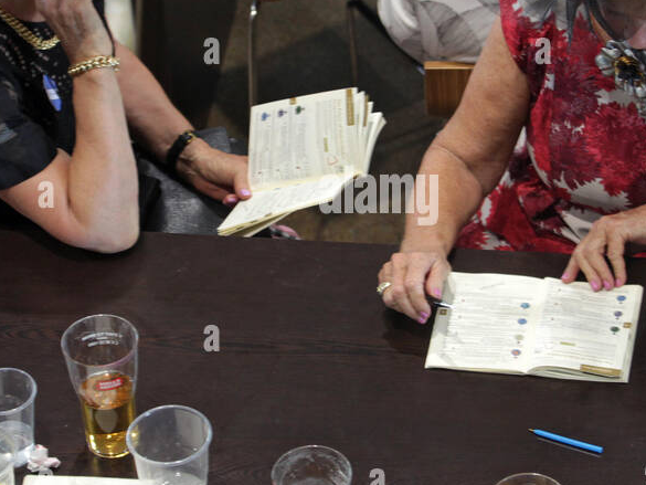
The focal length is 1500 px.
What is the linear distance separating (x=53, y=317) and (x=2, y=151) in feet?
0.92

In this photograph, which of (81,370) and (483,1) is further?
(483,1)

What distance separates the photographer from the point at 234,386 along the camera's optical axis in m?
2.04

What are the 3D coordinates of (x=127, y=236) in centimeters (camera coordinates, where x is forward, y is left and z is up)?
(227, 29, 1)

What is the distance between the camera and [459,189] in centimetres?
242

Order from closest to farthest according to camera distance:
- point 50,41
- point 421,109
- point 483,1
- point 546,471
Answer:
point 546,471, point 50,41, point 483,1, point 421,109

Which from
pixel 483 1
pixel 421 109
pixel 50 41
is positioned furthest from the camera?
pixel 421 109

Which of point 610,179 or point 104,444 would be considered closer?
point 104,444

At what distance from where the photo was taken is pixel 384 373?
2045 mm

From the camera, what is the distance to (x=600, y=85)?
7.67 feet

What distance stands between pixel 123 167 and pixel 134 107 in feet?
1.66

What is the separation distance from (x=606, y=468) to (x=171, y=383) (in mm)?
594

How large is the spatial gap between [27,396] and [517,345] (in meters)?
0.66

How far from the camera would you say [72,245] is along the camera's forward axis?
2.28m

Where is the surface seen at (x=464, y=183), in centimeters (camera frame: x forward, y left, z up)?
(244, -23, 10)

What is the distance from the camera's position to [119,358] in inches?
80.0

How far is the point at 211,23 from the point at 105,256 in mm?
1843

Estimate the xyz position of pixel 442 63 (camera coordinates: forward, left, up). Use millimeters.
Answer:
(2811, -224, 336)

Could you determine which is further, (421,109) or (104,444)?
(421,109)

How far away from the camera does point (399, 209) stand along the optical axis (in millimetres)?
3676

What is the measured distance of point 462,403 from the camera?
6.52 feet

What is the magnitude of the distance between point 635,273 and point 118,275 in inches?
30.0

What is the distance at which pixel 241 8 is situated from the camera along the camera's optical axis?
4.28 m
